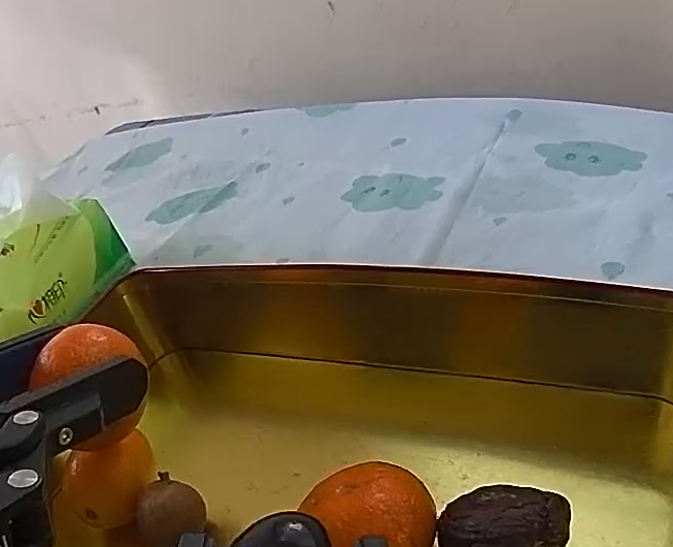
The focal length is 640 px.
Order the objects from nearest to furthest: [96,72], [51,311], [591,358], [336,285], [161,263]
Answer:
[591,358] → [336,285] → [51,311] → [161,263] → [96,72]

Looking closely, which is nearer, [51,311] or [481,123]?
[51,311]

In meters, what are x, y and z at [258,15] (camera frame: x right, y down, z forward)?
(-0.085, -0.304, 0.697)

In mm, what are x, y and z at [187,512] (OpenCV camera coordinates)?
(-49, 78, 194)

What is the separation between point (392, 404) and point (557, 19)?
0.43 meters

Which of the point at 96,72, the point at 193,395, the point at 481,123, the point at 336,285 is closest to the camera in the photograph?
the point at 336,285

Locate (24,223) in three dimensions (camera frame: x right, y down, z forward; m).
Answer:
(-0.169, -0.033, 0.317)

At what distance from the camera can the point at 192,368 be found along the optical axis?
283 millimetres

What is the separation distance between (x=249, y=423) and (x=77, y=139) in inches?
39.13

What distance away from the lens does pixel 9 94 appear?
1.12m

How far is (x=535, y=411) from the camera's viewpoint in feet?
0.70

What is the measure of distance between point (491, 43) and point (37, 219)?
434 millimetres

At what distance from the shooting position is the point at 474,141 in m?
0.41

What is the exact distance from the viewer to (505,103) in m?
0.45

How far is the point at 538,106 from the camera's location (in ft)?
1.41

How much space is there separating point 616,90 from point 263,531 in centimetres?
53.2

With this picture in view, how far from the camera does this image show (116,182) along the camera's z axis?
1.750 ft

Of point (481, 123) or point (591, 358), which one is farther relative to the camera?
point (481, 123)

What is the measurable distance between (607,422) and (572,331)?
0.04 m

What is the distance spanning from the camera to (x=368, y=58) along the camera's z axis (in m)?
0.65

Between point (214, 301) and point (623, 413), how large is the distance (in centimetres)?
16.9

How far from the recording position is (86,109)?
1010 mm
